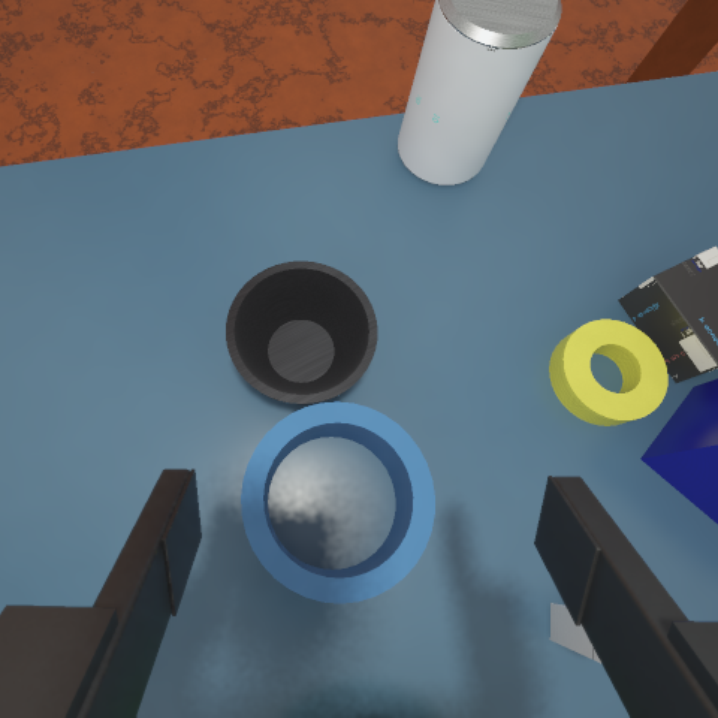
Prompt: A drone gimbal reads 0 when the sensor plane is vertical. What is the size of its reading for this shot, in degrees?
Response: 71°

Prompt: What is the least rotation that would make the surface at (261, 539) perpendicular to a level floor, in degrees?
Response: 90°

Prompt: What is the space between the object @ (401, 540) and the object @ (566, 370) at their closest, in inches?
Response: 4.3 in

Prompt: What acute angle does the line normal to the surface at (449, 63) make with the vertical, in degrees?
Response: 90°

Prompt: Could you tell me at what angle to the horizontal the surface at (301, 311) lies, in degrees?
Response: 56°

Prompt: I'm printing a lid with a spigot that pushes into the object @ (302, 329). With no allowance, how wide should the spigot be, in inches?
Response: 3.0 in

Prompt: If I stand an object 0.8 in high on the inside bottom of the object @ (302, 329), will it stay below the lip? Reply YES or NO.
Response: YES

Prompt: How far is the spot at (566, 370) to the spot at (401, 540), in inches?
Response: 6.0 in

